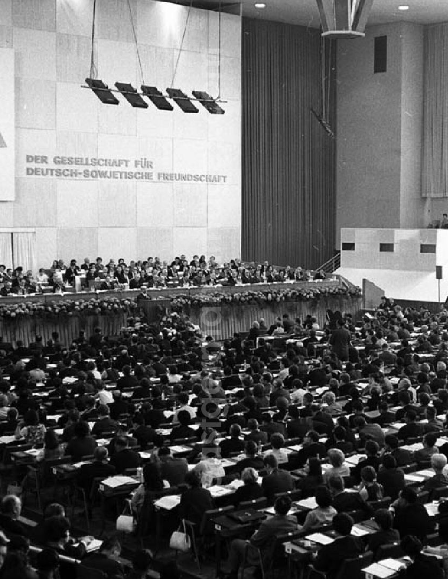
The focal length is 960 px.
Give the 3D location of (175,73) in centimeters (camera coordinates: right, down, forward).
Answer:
(-153, -679, 3018)

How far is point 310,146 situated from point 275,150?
191 centimetres

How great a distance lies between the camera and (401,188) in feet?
116

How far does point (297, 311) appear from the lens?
2504 centimetres

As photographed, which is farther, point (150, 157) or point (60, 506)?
point (150, 157)

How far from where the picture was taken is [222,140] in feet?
104

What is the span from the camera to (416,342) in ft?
66.9

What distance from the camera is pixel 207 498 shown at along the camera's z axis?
888cm

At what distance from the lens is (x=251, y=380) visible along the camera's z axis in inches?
588

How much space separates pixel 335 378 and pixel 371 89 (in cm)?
2292

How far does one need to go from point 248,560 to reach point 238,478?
167 centimetres

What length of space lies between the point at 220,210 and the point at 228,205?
382 mm

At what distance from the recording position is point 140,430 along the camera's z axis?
11.3 metres

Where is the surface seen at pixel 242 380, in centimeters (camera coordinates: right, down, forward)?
(30, 145, 1528)

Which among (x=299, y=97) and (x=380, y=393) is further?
(x=299, y=97)

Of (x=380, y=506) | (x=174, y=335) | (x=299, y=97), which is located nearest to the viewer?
(x=380, y=506)

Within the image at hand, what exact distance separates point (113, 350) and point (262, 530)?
9.69 metres

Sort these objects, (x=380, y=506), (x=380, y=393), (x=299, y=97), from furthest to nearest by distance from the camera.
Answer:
(x=299, y=97) → (x=380, y=393) → (x=380, y=506)

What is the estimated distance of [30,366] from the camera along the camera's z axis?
616 inches

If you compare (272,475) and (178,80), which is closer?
(272,475)

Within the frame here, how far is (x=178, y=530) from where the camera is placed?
30.0 ft

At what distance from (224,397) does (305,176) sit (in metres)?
23.5

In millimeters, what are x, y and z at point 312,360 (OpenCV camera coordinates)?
(1653, 1338, 18004)
